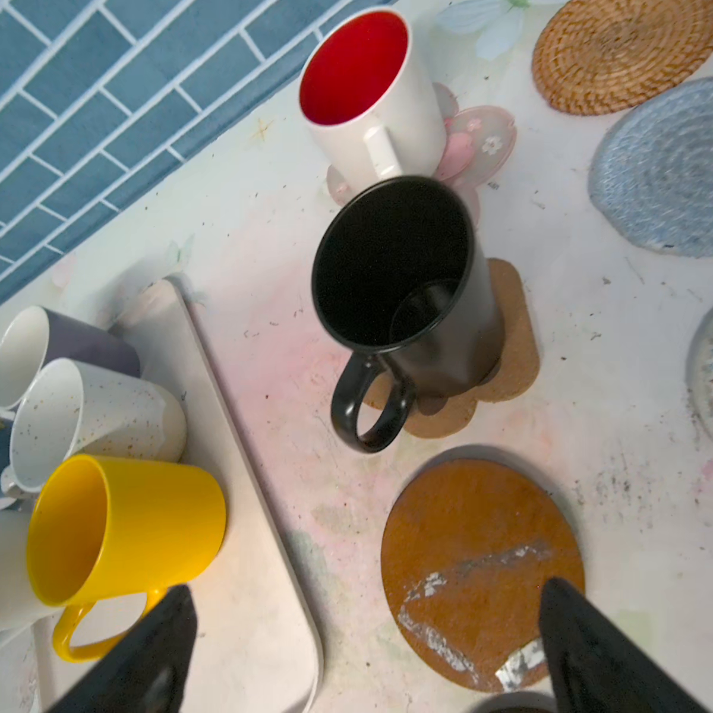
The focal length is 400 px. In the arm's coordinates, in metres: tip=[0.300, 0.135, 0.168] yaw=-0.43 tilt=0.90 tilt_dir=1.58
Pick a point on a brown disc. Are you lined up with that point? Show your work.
Brown disc: pixel (480, 567)
Where the gripper would land if it went straight down: (487, 551)
Offset right in the image ≈ -0.004 m
Offset up in the image ≈ -0.007 m
Image right, in the arm's axes = (cos(yaw), sin(yaw)) = (cos(-0.43), sin(-0.43)) = (0.909, -0.417)
Image up, in the arm's axes = (-sin(yaw), cos(yaw)) = (0.417, 0.909)
Move = offset right × image right + offset up × image up = -0.004 × (0.909, -0.417) + (-0.007) × (0.417, 0.909) = (-0.007, -0.005) m
New position = tip + move = (0.300, 0.135) + (-0.007, -0.005) = (0.293, 0.130) m
Length of the move = √((-0.007)² + (-0.005)²) = 0.009 m
Lined up (within 0.02 m)? 0.009 < 0.02, so yes
